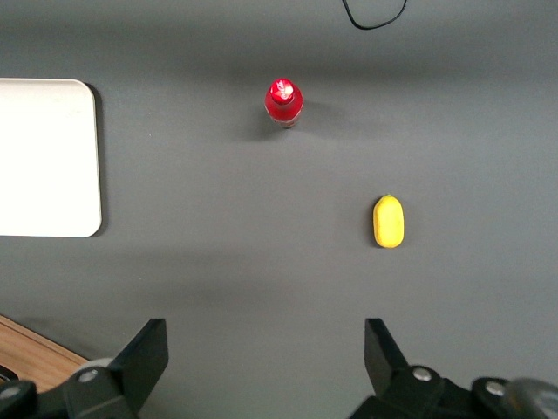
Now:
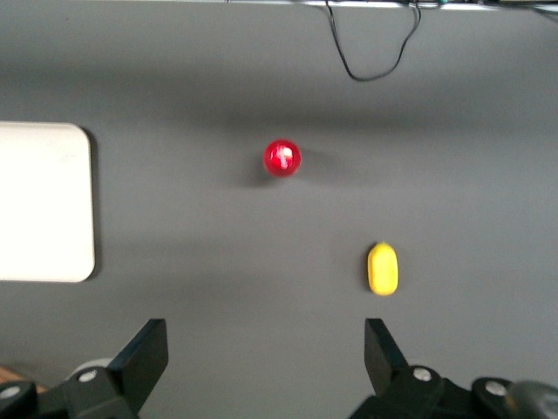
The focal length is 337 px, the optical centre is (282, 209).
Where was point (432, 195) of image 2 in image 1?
[438, 146]
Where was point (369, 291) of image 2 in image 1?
[374, 245]
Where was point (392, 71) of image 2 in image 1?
[397, 18]
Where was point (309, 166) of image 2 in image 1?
[313, 118]
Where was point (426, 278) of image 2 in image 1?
[434, 233]
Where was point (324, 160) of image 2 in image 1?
[328, 111]
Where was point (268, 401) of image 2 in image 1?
[274, 358]
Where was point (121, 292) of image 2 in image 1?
[128, 249]
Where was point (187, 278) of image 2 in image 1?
[193, 233]
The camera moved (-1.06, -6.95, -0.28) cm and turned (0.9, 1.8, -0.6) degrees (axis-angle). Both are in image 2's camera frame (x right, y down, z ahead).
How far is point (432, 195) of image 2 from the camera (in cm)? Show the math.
In image 1: (438, 146)
Lens distortion: small
Without the rotation = (438, 146) rotated by (-0.9, -1.8, 0.6) degrees = (426, 154)
Shift in y = 154 - 195 = -41 px
Pixels from centre = 154 - 209 = -55 px
Depth = (focal length * move down - pixels from centre * move ahead) / shift = (337 * (-6.95) - (-55) * (-0.28)) / (-41) = (-2342.15 - 15.4) / (-41) = -2357.55 / (-41) = 57.5 cm
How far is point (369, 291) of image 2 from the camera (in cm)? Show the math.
In image 1: (374, 245)
Lens distortion: small
Without the rotation = (374, 245) rotated by (-0.9, -1.8, 0.6) degrees = (362, 251)
Shift in y = 251 - 291 = -40 px
Pixels from centre = 251 - 209 = 42 px
Depth = (focal length * move down - pixels from centre * move ahead) / shift = (337 * (-6.95) - 42 * (-0.28)) / (-40) = (-2342.15 - (-11.76)) / (-40) = -2330.39 / (-40) = 58.3 cm
